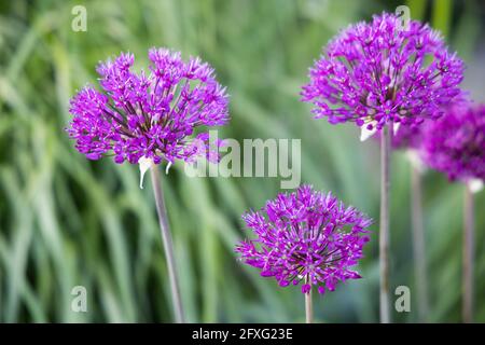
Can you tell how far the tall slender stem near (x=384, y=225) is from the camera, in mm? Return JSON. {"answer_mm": 534}
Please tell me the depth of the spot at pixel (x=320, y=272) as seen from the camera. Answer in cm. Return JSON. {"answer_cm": 49.1}
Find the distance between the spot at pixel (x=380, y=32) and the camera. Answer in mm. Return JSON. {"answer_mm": 511}
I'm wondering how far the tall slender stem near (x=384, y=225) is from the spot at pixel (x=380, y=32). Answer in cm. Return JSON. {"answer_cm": 10.6}
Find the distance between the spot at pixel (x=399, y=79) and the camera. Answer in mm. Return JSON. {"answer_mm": 514}
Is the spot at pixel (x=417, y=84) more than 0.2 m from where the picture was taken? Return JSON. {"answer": true}
